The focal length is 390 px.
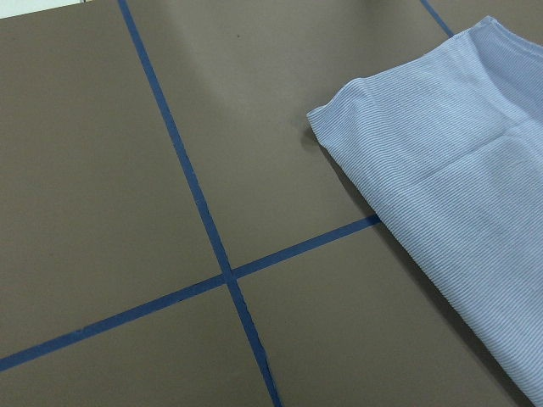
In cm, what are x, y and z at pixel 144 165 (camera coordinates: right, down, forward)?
(-13.0, -4.1, 40.5)

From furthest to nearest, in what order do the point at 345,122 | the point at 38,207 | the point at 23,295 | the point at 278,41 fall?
the point at 278,41 > the point at 345,122 > the point at 38,207 > the point at 23,295

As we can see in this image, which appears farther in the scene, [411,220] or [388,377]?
[411,220]

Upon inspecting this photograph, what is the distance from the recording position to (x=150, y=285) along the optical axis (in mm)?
355

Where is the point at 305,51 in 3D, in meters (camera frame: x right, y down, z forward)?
(0.042, -0.194, 0.494)

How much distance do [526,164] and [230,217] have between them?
1.102ft

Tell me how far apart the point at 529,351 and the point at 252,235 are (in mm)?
269

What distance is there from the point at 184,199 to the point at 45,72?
0.743ft

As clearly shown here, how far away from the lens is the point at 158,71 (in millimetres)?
458

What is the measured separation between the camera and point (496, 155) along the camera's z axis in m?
0.442

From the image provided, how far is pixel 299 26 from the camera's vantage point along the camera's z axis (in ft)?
1.679

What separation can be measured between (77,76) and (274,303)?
33.4cm

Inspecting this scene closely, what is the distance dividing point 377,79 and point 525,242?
0.239 meters

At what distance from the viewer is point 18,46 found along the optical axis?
455 millimetres

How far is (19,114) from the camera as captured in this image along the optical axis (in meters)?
0.416

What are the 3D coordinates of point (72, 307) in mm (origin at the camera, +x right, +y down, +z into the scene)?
(-172, 88, 340)

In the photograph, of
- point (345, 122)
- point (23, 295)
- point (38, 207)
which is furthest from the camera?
point (345, 122)

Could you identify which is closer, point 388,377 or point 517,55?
point 388,377

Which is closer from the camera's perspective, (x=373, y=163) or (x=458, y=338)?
(x=458, y=338)

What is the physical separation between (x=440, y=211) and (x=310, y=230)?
0.441 ft

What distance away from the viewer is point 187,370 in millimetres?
328

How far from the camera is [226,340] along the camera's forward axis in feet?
1.119

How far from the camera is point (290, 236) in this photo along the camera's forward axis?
0.386 metres
